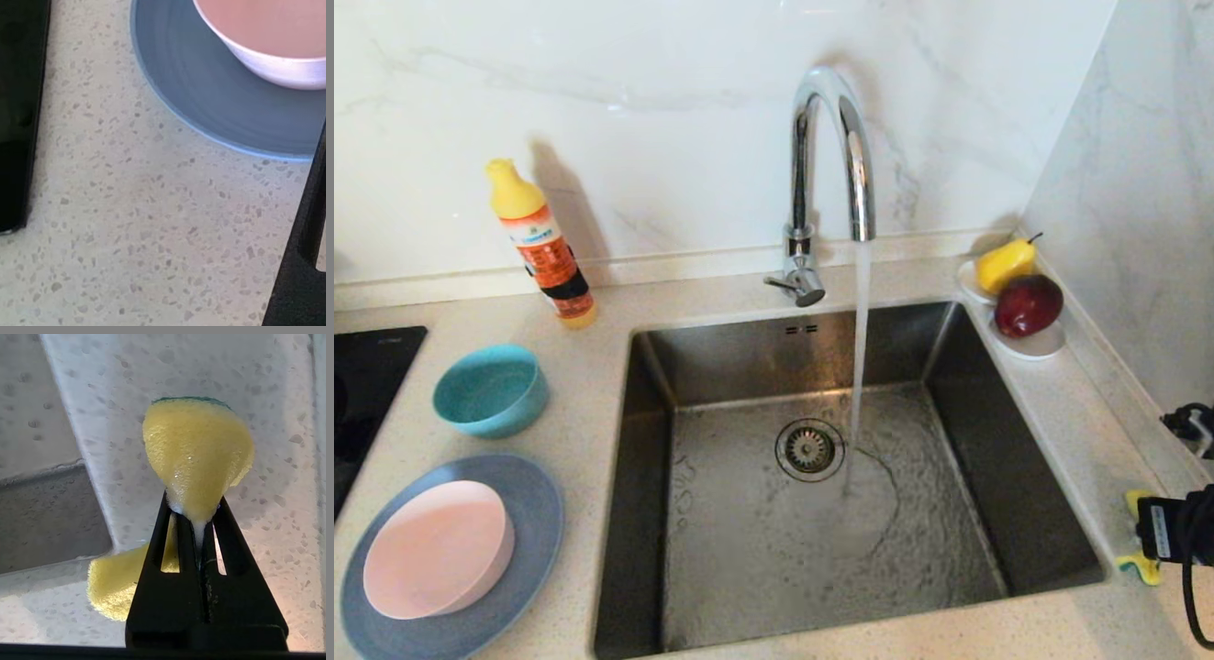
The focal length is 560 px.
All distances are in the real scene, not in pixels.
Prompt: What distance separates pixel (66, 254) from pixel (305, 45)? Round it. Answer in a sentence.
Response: Between pixel (66, 254) and pixel (305, 45), the distance is 16 centimeters.

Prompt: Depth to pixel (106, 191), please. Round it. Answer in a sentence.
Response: The distance between the lens and pixel (106, 191) is 31 centimeters.

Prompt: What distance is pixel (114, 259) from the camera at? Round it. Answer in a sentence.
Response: Judging by eye, pixel (114, 259) is 30 centimeters from the camera.

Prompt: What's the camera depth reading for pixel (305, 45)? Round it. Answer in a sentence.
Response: The distance between the lens and pixel (305, 45) is 28 centimeters.

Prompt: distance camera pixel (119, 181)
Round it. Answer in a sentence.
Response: Pixel (119, 181) is at a depth of 31 centimeters.

